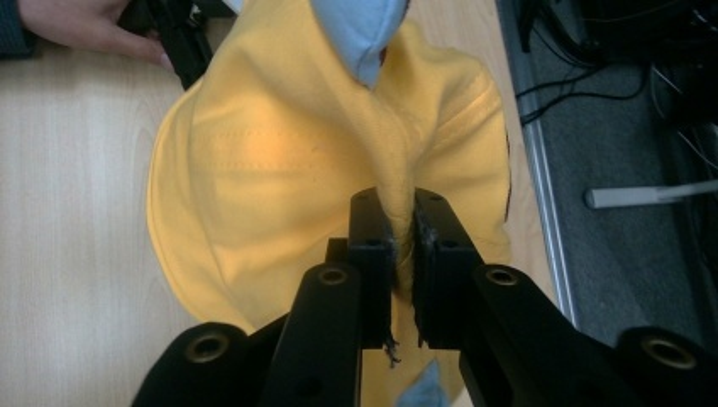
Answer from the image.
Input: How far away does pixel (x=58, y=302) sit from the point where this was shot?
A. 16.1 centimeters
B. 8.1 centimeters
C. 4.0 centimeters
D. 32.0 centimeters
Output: D. 32.0 centimeters
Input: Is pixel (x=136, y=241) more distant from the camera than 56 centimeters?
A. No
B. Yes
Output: A. No
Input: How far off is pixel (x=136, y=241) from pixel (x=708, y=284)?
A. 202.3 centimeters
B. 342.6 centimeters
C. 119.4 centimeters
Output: A. 202.3 centimeters
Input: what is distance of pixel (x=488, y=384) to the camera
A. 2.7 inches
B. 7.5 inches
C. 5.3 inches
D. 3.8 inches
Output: A. 2.7 inches
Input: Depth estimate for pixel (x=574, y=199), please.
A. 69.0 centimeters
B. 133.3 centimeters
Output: B. 133.3 centimeters
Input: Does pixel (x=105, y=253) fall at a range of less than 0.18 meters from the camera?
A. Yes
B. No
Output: B. No
